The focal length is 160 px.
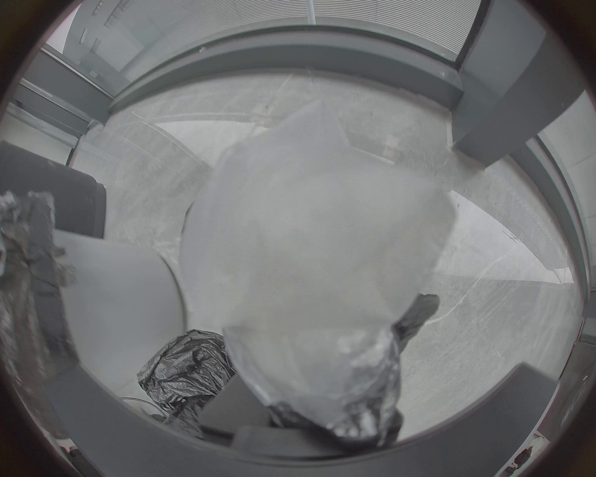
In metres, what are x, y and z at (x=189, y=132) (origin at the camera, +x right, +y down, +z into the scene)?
(-0.191, -0.188, 0.219)

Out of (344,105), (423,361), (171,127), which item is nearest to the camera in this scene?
(423,361)

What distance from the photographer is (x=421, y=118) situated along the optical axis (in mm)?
155

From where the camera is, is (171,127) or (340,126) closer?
(340,126)

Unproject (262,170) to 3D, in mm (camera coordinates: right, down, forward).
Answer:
(-41, -79, 175)

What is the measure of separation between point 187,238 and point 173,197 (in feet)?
0.278

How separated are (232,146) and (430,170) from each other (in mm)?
257

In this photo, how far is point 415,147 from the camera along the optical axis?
0.510 ft

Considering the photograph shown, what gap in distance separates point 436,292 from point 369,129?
0.207m

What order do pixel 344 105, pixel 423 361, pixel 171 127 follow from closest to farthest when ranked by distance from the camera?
pixel 423 361 < pixel 344 105 < pixel 171 127

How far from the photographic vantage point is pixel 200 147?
0.683 ft

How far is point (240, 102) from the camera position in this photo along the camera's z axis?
0.671 feet

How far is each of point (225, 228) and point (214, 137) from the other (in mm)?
155

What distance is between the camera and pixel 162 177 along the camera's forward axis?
0.719 feet

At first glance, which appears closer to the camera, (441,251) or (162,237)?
(441,251)

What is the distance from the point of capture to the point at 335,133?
169 mm

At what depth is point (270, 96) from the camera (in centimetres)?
19.5

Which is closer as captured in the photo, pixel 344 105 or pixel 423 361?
pixel 423 361

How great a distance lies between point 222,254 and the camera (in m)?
0.168

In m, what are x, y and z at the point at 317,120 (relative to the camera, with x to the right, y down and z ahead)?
(0.025, -0.146, 0.171)

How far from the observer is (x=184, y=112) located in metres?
0.231

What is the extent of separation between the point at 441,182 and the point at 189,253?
1.057 feet

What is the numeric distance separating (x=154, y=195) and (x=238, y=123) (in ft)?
0.618
